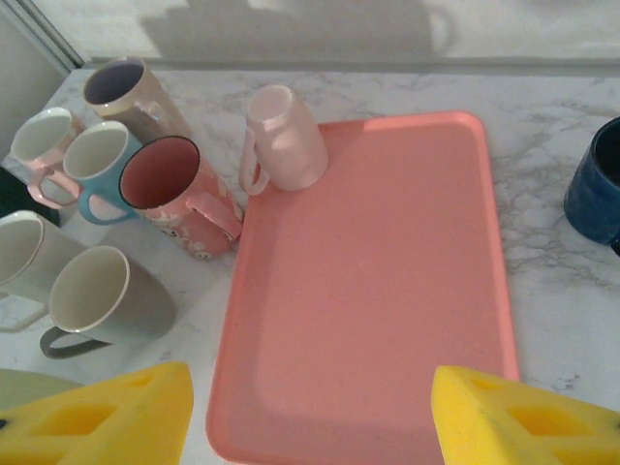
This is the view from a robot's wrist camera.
Knock the dark pink mug seen at column 165, row 174 into the navy mug seen at column 596, row 184: which way does the navy mug seen at column 596, row 184 go on camera, right or left? right
If my eyes are on the navy mug seen at column 596, row 184 and I'm where the camera is, should I glance left or right to spot the dark pink mug seen at column 165, row 174? left
To measure how far the grey mug seen at column 97, row 291 is from the gripper, holding the tape's zero end at the grey mug seen at column 97, row 291, which way would the tape run as seen from the camera, left or right? right
Turned upside down, would this picture show the grey mug seen at column 97, row 291 on the gripper's left? no
